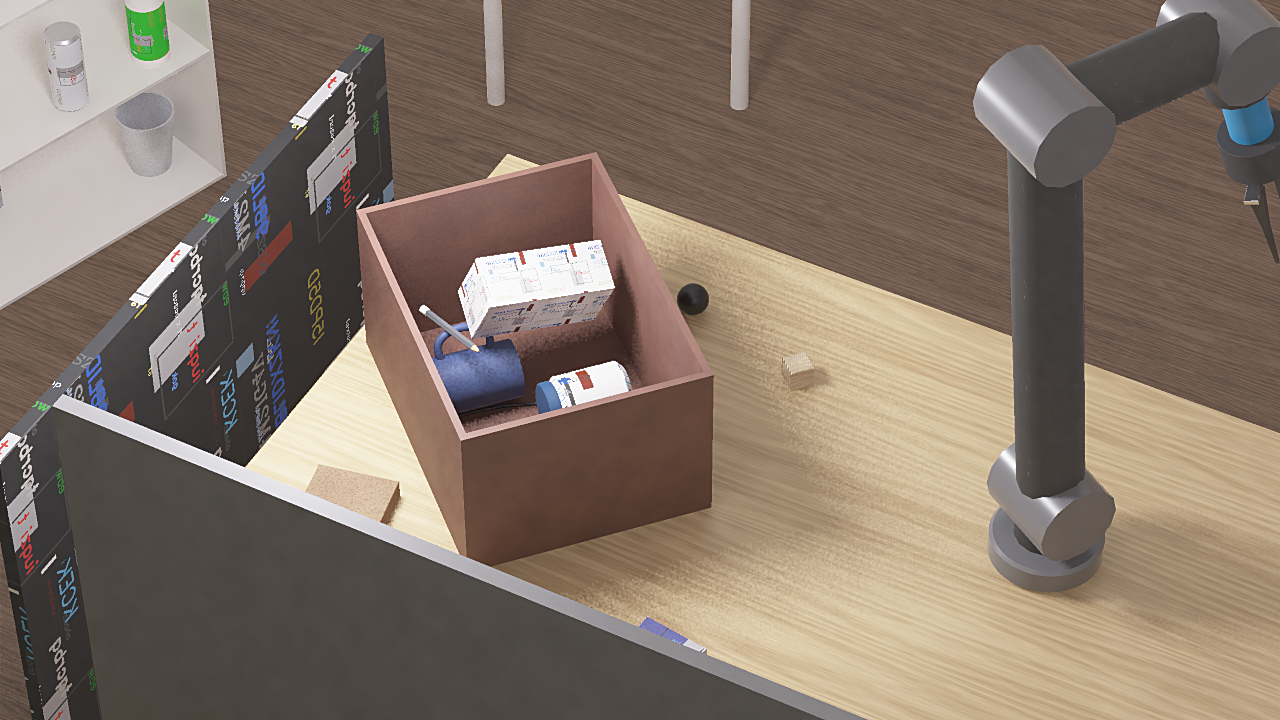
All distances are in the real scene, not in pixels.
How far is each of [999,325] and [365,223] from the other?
4.648 ft

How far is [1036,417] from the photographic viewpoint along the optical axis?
4192 mm

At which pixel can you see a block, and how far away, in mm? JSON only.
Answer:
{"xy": [797, 371], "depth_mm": 4577}

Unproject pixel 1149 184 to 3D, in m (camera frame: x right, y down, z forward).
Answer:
(0.778, -0.268, 5.827)

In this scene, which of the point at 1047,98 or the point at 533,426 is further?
the point at 533,426

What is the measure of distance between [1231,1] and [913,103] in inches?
77.34

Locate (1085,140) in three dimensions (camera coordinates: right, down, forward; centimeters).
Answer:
(45.1, -22.2, 386.5)

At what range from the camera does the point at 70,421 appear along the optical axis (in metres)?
4.053

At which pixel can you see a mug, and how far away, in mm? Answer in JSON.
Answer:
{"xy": [479, 372], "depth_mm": 4523}

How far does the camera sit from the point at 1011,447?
433.8cm

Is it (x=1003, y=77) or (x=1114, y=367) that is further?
(x=1114, y=367)

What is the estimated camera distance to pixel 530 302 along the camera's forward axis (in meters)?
4.465

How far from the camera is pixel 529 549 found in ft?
14.435

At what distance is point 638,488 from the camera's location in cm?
439.3

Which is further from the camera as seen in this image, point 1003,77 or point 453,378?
point 453,378

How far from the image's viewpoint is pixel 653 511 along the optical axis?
174.42 inches

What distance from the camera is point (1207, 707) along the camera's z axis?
4246 mm

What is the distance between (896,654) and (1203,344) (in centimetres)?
143.3

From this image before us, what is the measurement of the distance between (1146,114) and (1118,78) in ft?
6.757
